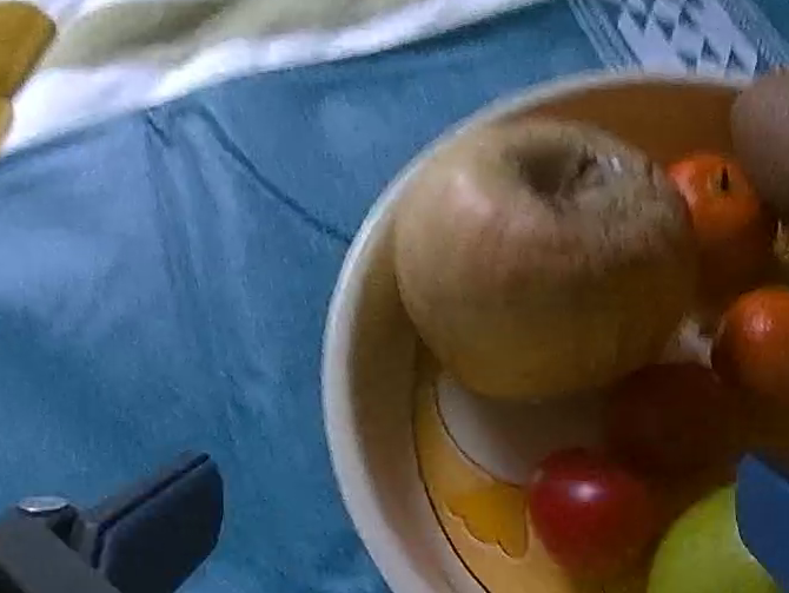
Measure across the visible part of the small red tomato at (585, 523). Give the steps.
Physical span ≈ 2.8 cm
Opposite edges: (557, 561), (626, 469)
Apparent span = √((626 − 557)² + (561 − 469)²) = 115 px
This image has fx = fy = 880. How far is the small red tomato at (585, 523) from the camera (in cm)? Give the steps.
Distance from the camera = focal length × physical span ÷ apparent span = 880 × 2.8 ÷ 115 = 21.4 cm
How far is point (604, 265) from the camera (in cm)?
19.9
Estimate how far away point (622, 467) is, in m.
0.215
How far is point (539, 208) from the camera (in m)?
0.202
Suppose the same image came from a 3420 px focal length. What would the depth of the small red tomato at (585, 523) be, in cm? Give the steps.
Distance from the camera = focal length × physical span ÷ apparent span = 3420 × 2.8 ÷ 115 = 83.3 cm
